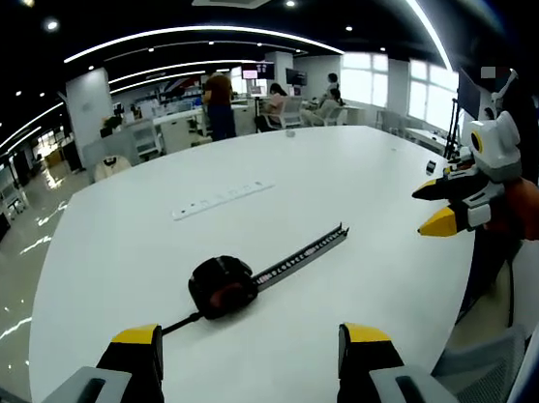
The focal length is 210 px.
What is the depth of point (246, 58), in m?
5.253
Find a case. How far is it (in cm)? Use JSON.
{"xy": [222, 284], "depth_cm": 23.8}
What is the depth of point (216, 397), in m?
0.183
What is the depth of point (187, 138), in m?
2.761
